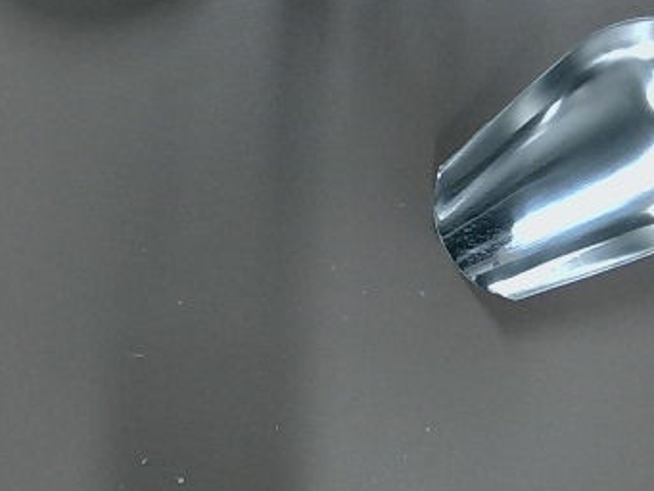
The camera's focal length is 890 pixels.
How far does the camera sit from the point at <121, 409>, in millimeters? 420 mm
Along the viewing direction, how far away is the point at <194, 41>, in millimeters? 436 mm
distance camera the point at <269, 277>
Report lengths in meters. 0.421 m
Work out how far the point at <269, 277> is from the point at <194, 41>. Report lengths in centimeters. 12.1 cm
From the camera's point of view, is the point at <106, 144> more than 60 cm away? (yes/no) No
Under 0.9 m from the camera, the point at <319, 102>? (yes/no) Yes
